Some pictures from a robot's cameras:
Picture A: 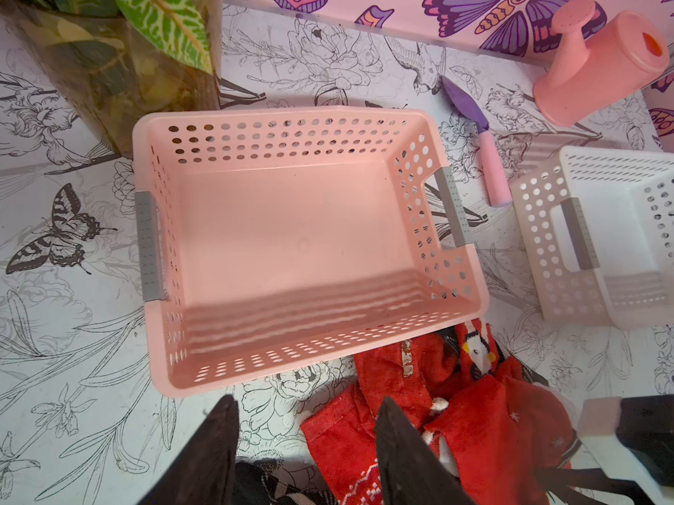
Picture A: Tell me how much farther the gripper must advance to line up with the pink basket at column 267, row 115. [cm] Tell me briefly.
That'd be 22.7 cm.
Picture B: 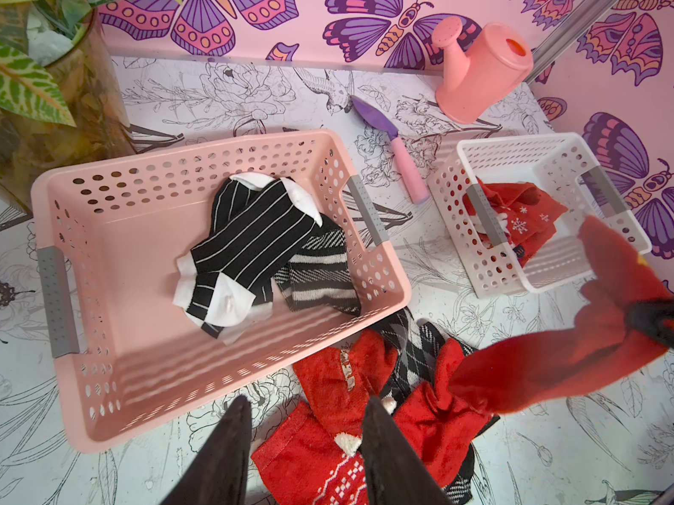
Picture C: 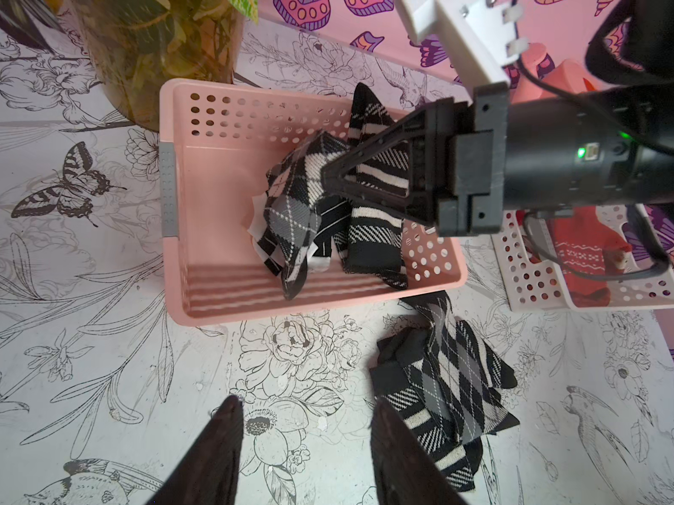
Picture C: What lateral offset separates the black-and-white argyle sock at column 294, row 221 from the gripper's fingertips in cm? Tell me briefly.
Close to 1.1 cm left.
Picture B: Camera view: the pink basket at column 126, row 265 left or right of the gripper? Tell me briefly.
I'm going with left.
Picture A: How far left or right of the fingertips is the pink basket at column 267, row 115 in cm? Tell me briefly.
About 3.8 cm left.
